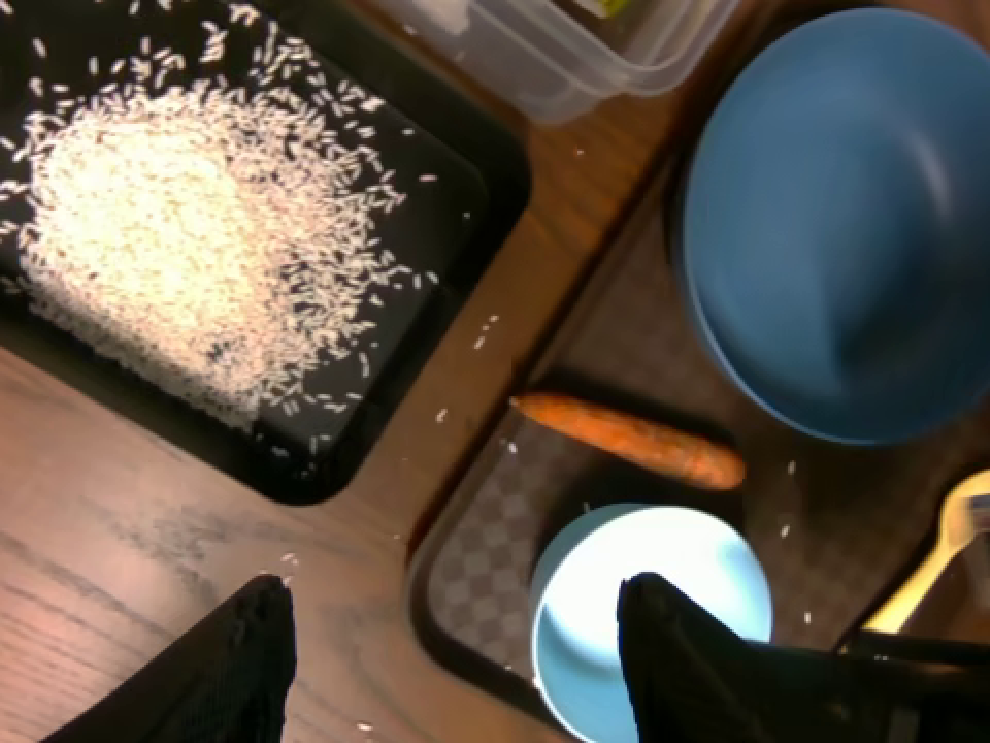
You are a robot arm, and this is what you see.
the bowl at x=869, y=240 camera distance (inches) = 14.4
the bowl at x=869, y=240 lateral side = right
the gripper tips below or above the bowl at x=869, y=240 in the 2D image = below
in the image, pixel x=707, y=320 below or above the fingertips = above
